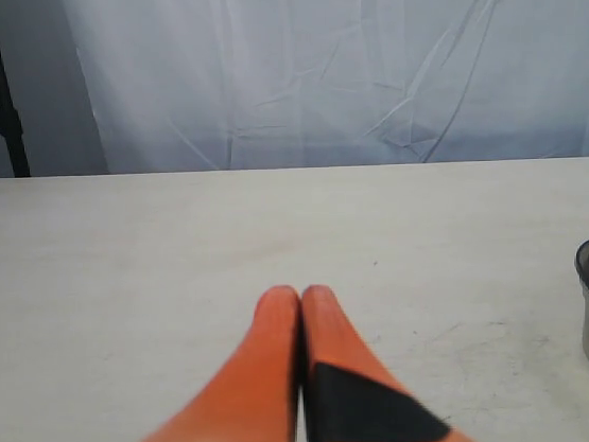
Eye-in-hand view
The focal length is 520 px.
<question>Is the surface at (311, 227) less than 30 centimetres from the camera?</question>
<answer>No</answer>
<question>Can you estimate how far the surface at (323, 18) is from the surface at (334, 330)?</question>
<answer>About 620 millimetres</answer>
